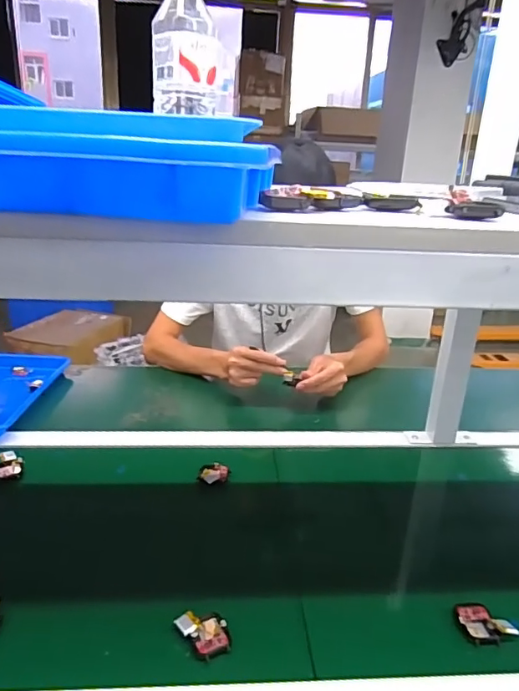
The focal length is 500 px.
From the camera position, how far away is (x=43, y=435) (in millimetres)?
827

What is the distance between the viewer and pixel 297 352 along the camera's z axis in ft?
3.883

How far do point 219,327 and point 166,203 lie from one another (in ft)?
2.936

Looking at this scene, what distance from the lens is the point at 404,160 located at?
2.430 m

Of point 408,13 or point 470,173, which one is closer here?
point 470,173

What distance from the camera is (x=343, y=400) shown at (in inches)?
41.09

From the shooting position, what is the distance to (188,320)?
1.119m

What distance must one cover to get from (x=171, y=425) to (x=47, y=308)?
6.280 feet

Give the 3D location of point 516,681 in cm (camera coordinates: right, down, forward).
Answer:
(24.0, 31.4, 47.4)

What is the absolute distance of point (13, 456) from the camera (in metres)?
0.733

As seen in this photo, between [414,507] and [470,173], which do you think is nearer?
[470,173]

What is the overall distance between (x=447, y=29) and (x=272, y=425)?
2102 mm

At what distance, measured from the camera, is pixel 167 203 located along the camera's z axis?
0.282 meters

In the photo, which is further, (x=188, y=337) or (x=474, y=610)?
(x=188, y=337)

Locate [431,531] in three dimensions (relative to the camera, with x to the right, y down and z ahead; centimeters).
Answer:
(31.0, 33.6, 91.0)

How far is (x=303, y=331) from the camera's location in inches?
45.42

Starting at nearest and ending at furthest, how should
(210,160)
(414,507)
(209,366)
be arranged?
1. (210,160)
2. (414,507)
3. (209,366)

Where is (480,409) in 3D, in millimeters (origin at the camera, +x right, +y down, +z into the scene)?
(997, 287, 2273)

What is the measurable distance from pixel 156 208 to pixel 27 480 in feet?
1.912

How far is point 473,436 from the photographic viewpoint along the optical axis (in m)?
0.860

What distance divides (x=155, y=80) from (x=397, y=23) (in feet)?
7.936

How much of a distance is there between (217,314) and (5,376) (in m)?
0.461

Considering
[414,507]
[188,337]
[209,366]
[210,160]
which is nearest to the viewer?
[210,160]
